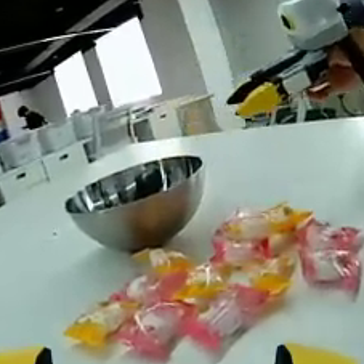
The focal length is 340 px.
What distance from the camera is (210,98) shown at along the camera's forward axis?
13.429ft

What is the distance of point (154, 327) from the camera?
25.9 centimetres

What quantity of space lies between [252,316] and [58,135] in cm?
269.4

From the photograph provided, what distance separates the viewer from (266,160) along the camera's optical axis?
0.69m

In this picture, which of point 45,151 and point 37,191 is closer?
point 37,191

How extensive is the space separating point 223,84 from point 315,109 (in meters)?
2.16

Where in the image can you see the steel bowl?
(135,199)

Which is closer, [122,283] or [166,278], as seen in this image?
[166,278]

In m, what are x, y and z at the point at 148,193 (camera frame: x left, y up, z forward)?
(0.052, -0.017, 0.519)

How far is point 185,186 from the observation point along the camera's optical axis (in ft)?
1.30

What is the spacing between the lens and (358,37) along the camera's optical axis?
36.1 centimetres

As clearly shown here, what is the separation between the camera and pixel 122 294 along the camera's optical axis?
33.0cm

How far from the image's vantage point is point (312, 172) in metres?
0.55

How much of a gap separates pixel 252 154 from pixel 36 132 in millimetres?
2208

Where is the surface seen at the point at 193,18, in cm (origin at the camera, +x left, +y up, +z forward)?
(-17.3, 219.2, 416.9)

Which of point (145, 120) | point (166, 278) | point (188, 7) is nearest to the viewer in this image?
point (166, 278)

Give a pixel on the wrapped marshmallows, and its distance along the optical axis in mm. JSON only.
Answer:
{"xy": [217, 276], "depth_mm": 312}

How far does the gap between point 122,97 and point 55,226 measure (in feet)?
16.70

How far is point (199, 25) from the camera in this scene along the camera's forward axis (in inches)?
167.22
